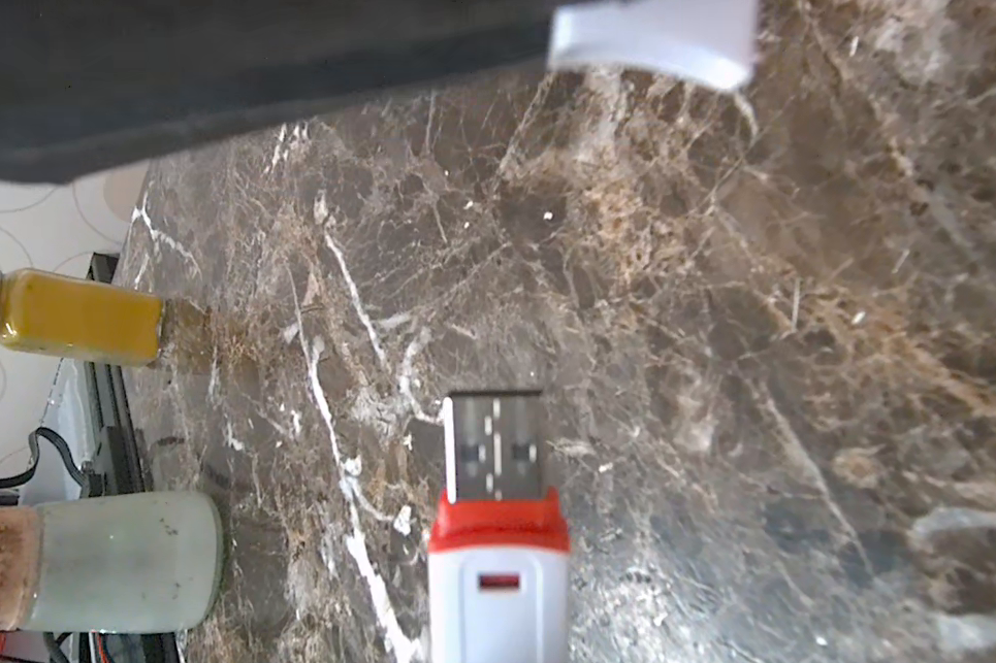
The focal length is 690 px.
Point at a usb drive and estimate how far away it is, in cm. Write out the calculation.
Pixel: (500, 543)
Endpoints: (430, 608), (567, 607)
Span in the image = √((567 − 430)² + (608 − 607)²) = 137 px
Actual span ≈ 1.7 cm
Distance from the camera = focal length × actual span ÷ span in the image = 690 × 1.7 ÷ 137 = 8.6 cm
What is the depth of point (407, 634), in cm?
23.1
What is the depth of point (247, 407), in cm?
34.9
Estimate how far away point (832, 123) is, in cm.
15.0
